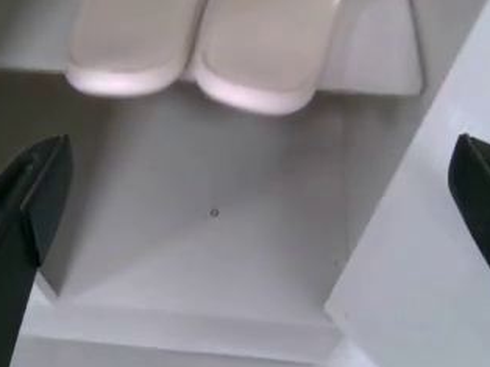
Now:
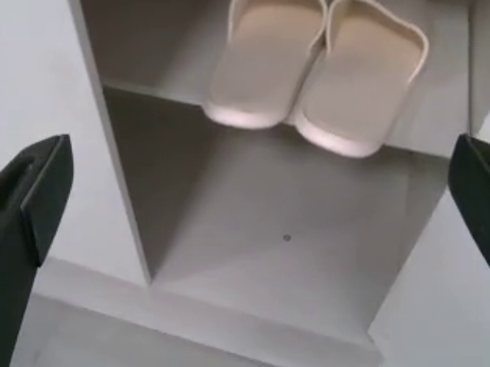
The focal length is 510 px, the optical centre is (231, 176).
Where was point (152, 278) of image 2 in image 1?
[57, 294]
